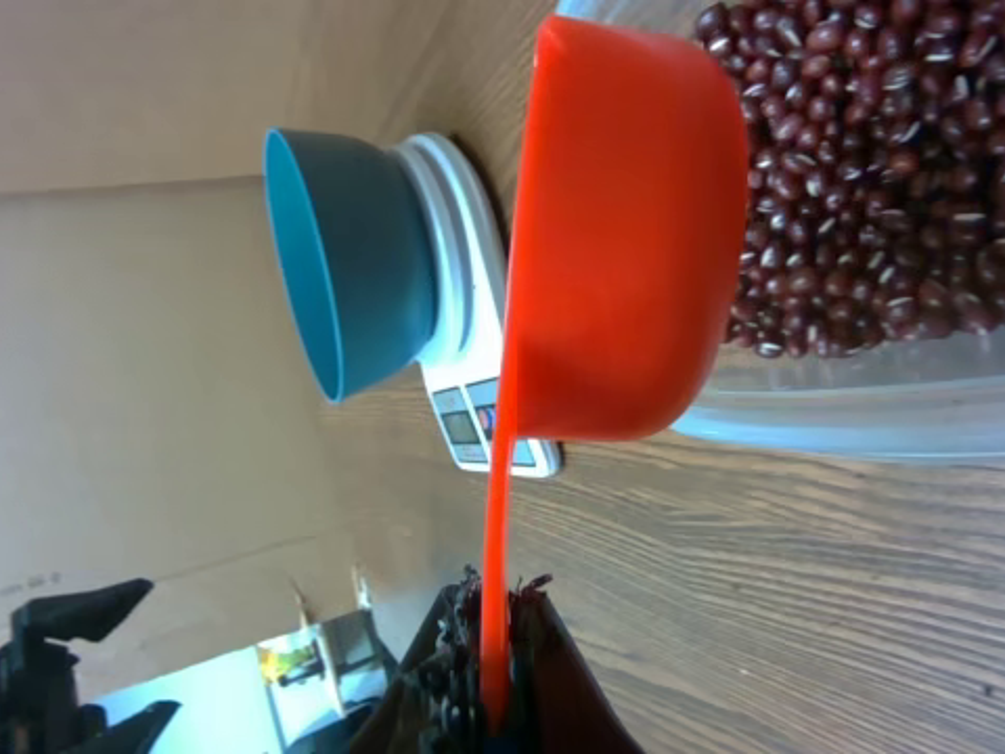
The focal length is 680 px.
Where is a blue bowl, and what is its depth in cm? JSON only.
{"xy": [342, 206], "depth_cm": 34.7}
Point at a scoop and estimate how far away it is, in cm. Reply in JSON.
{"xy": [631, 179], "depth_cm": 9.5}
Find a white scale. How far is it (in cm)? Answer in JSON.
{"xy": [459, 359], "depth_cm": 42.8}
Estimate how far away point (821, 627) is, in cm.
23.7
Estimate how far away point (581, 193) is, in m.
0.094
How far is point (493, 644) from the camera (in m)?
0.073
